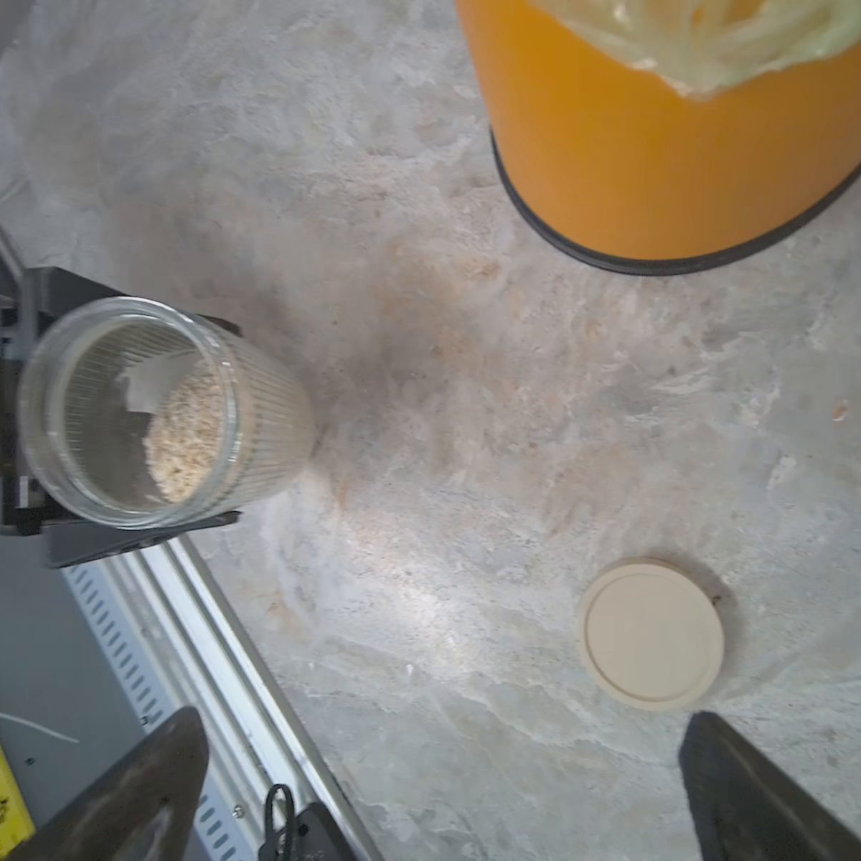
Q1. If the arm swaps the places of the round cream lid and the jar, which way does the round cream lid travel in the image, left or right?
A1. left

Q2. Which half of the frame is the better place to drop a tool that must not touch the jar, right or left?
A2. right

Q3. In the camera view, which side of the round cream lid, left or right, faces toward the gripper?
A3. left

